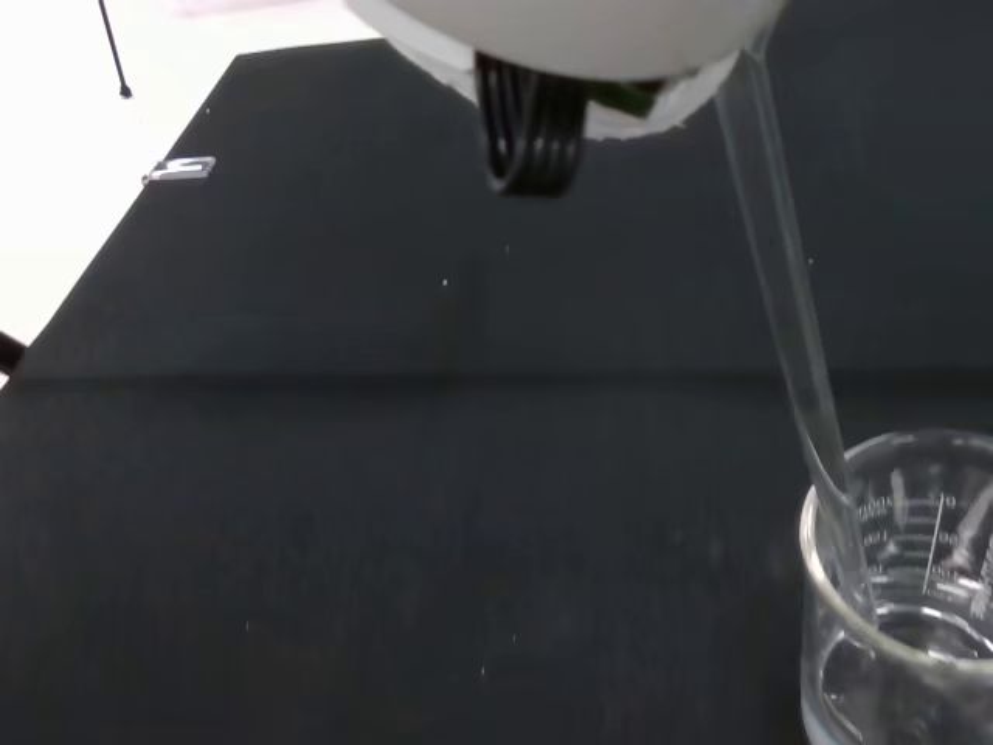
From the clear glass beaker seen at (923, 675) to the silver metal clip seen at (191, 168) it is 54 cm.
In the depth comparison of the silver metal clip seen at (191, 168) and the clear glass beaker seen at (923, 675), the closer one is the clear glass beaker.
